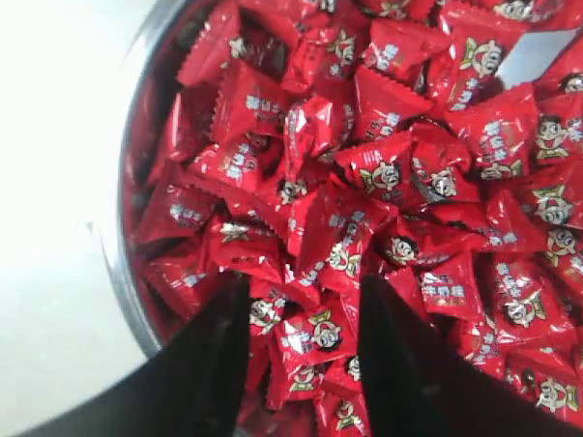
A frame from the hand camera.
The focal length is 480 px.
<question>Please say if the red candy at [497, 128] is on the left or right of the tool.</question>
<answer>right</answer>
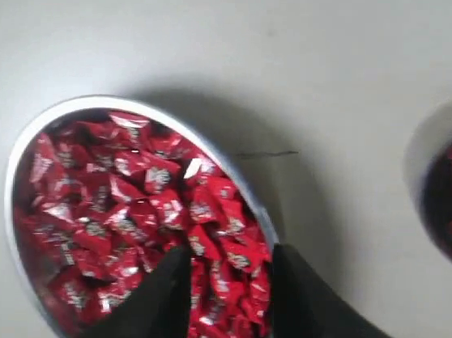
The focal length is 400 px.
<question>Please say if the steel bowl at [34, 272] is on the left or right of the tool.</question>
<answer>left</answer>
